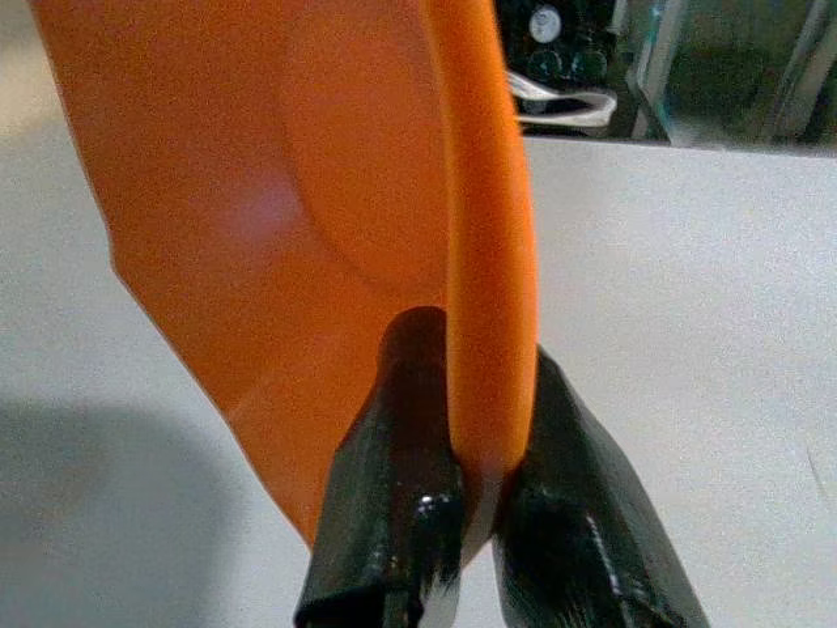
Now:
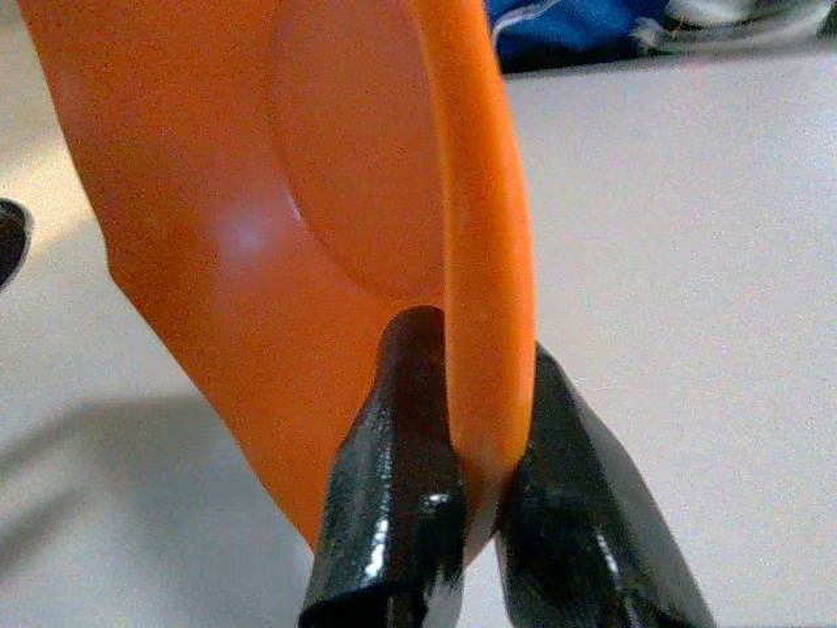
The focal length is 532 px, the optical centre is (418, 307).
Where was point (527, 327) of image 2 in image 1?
moved
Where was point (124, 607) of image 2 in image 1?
out of view
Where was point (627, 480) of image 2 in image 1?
on the gripper
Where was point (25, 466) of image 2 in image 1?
out of view
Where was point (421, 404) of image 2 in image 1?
on the gripper
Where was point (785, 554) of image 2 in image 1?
out of view
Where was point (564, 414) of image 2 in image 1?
on the gripper
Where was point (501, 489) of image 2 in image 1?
on the gripper
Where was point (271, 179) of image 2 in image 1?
moved
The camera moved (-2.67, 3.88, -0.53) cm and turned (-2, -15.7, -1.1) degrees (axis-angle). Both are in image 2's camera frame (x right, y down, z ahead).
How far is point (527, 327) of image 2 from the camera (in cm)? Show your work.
Same point in image 1: it moved, so can't triangulate
Depth ≈ 5.8 cm
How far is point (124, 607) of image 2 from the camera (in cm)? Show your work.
Same point in image 1: out of view, so can't triangulate
Depth ≈ 21.9 cm
